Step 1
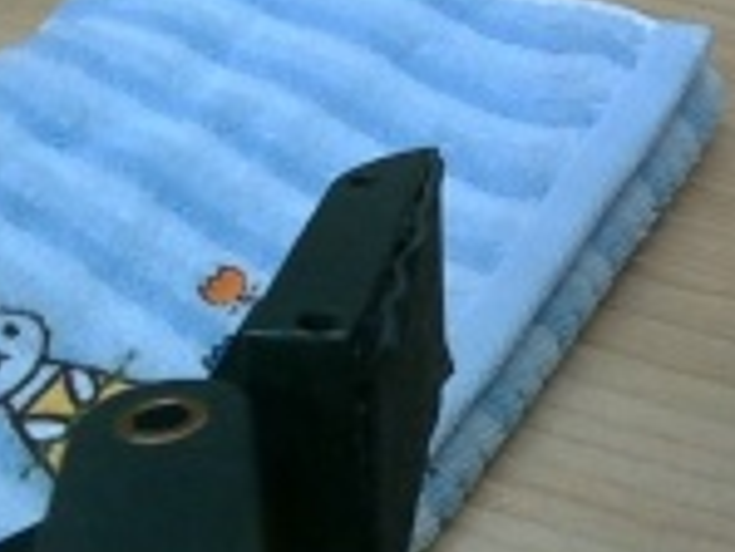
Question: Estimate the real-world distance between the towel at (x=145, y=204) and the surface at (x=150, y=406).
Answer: 6.0 inches.

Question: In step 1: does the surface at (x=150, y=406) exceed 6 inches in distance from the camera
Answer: No.

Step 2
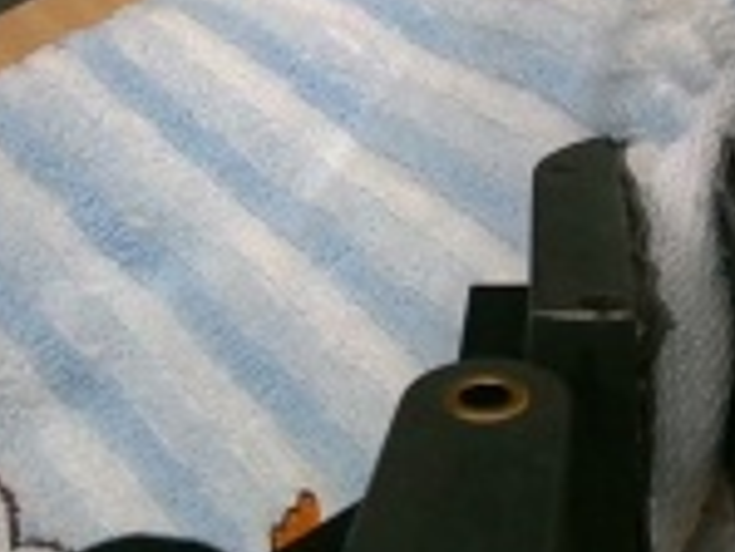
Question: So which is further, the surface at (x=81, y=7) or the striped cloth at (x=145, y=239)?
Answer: The surface at (x=81, y=7).

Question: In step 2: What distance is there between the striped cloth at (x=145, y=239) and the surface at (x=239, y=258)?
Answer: 0.6 inches.

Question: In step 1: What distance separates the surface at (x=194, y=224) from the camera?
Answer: 8.6 inches.

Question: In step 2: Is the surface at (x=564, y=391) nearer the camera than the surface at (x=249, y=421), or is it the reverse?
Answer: The surface at (x=564, y=391).

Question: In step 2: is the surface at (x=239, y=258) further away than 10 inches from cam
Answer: No.

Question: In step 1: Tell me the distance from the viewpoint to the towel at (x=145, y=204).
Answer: 8.7 inches.

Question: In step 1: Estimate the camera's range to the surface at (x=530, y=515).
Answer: 7.1 inches.

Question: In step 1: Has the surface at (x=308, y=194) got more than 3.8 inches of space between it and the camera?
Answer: Yes.

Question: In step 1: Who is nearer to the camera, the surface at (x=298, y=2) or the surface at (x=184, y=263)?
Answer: The surface at (x=184, y=263).

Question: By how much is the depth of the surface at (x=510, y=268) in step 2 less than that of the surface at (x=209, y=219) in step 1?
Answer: 3.5 inches.

